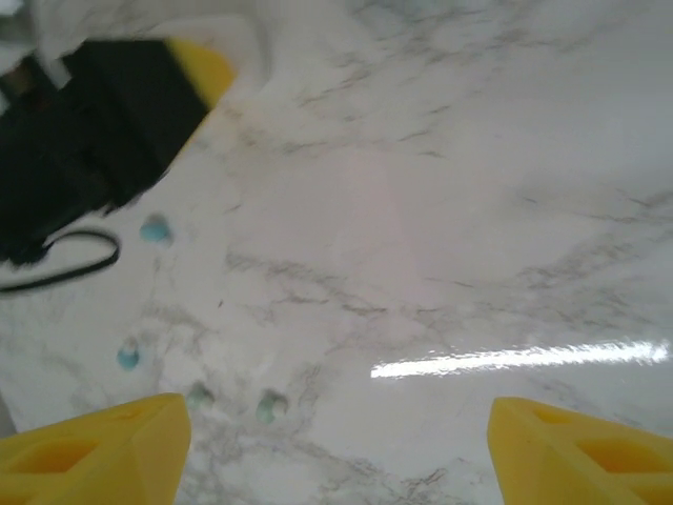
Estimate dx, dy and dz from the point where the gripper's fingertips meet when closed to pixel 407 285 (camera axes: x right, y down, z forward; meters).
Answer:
(0.040, -0.018, 0.144)

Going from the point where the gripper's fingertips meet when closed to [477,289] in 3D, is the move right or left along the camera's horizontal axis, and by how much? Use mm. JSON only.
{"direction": "right", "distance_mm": 74}

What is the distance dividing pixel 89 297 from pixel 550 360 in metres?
0.407

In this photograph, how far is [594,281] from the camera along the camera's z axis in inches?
7.49

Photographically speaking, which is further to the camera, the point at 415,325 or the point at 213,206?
the point at 213,206

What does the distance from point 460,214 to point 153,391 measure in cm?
34.3

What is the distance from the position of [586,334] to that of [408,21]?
0.173 meters

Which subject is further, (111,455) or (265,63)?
(265,63)

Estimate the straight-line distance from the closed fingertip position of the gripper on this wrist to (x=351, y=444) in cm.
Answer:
22.2

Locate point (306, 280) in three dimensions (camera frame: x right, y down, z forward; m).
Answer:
(-0.020, 0.016, 0.272)

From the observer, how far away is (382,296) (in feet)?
0.811

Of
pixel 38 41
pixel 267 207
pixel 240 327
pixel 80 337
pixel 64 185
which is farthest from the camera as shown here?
pixel 80 337

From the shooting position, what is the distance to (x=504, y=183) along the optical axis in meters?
0.198

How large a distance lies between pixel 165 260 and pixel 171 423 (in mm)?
274

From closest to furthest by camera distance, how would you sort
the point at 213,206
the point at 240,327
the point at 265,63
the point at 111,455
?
the point at 111,455
the point at 265,63
the point at 213,206
the point at 240,327

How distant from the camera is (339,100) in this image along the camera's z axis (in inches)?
8.93

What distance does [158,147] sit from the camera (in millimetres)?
189

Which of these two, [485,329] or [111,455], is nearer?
[111,455]

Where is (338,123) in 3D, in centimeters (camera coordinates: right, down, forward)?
(0.1, -7.4, 23.1)

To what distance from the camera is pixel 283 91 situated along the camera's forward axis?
0.242m

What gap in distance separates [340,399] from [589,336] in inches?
6.29

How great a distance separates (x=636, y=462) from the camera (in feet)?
0.224

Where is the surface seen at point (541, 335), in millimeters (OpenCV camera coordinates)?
(103, 40, 208)

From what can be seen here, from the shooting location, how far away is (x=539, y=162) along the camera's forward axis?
0.188 meters

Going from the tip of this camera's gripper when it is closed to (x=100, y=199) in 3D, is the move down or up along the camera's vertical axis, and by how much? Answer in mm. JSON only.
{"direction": "up", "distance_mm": 59}

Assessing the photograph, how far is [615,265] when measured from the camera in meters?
0.184
